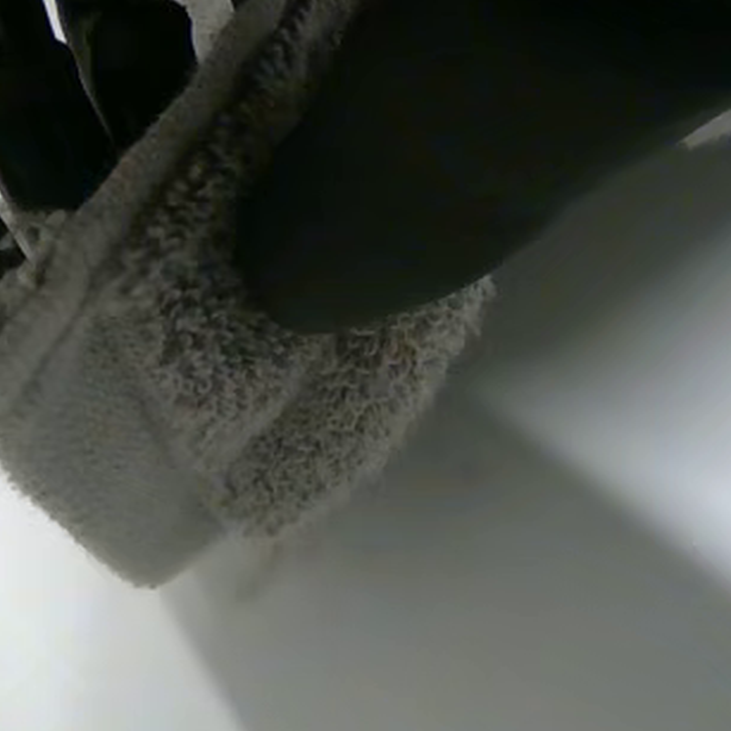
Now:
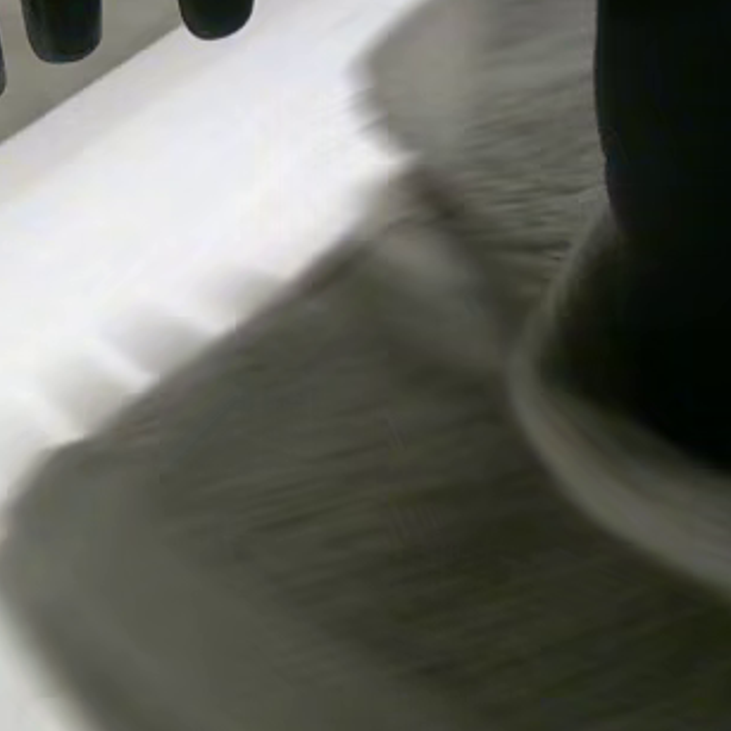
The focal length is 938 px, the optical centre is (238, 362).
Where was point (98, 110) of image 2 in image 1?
out of view
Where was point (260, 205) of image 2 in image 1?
out of view
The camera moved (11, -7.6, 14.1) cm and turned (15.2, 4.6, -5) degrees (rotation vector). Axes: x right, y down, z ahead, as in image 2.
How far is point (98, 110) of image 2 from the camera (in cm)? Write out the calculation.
Same point in image 1: out of view, so can't triangulate
Depth ≈ 54.1 cm
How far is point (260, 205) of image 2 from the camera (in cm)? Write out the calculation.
Same point in image 1: out of view, so can't triangulate
Depth ≈ 29.2 cm
